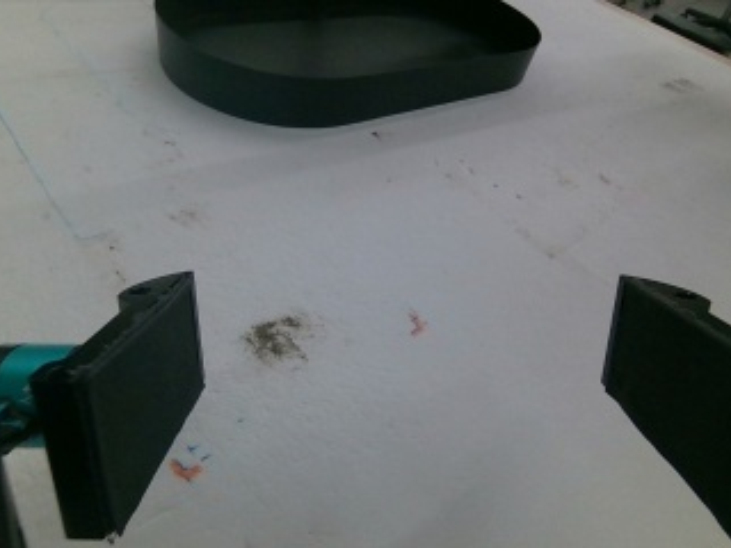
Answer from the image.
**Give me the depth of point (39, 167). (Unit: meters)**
0.22 m

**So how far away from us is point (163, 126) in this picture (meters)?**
0.26 m

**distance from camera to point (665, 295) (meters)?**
0.09 m

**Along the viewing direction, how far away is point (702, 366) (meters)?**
0.08 m

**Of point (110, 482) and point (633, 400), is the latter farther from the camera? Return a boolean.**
true

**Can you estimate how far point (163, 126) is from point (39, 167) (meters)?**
0.06 m

